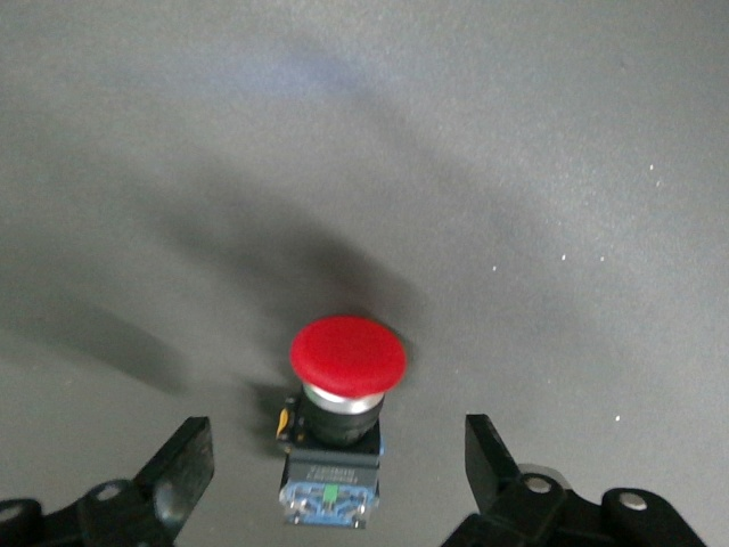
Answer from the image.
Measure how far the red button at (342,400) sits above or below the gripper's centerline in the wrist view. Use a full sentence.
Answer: In the gripper frame, the red button at (342,400)'s up/down displacement from the approach line is 2.4 centimetres up.
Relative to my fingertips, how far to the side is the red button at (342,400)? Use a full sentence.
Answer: The side-to-side move that centers the gripper on the red button at (342,400) is 0.2 centimetres to the right.
